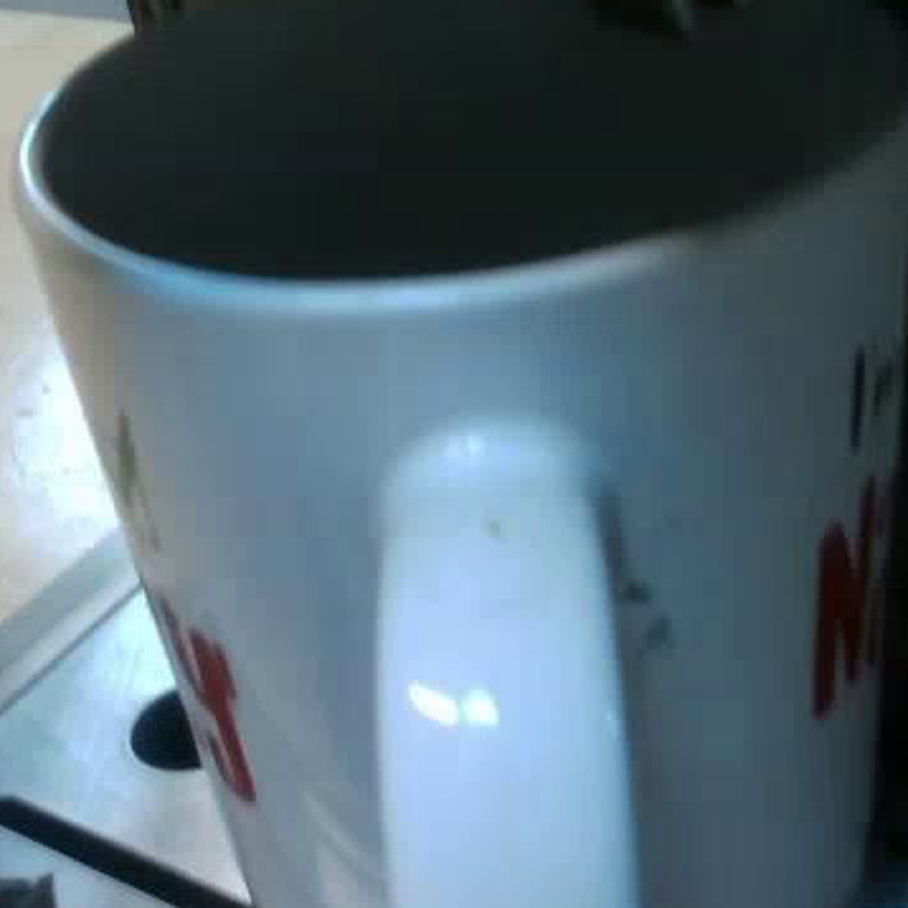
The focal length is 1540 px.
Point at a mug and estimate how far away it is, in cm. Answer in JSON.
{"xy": [478, 310], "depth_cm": 10.9}
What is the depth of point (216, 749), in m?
0.159
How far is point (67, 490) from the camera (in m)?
0.372
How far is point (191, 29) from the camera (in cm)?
15.6
